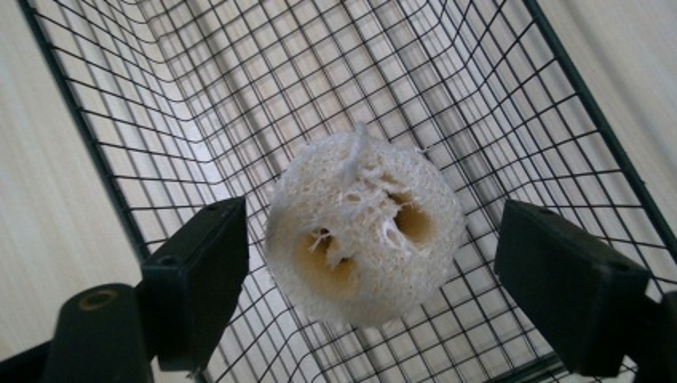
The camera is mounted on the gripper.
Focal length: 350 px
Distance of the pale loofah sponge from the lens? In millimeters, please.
About 103 mm from the camera.
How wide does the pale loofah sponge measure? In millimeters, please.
My estimate is 59 mm.
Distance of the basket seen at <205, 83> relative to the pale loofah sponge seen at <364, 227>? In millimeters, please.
approx 145 mm
